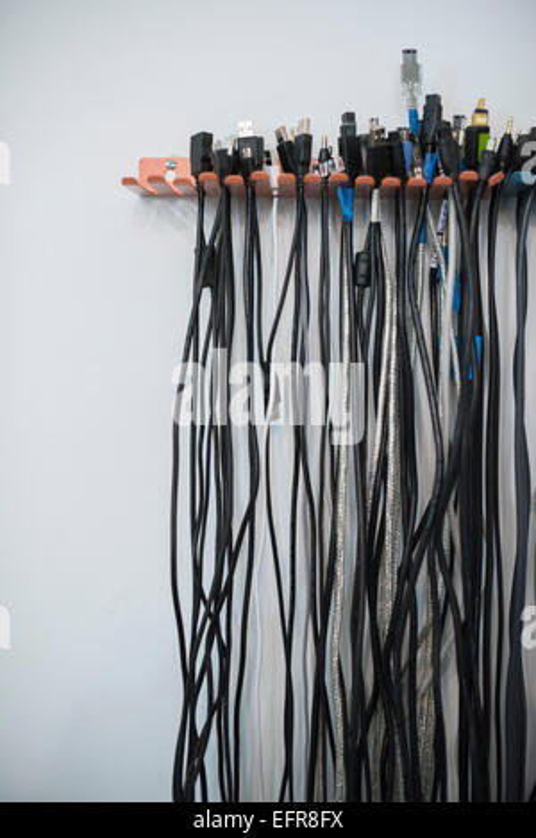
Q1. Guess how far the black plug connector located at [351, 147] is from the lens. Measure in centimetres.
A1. 42.6 cm

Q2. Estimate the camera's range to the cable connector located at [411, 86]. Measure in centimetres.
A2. 47.1 cm

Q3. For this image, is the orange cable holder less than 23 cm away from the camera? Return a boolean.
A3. false

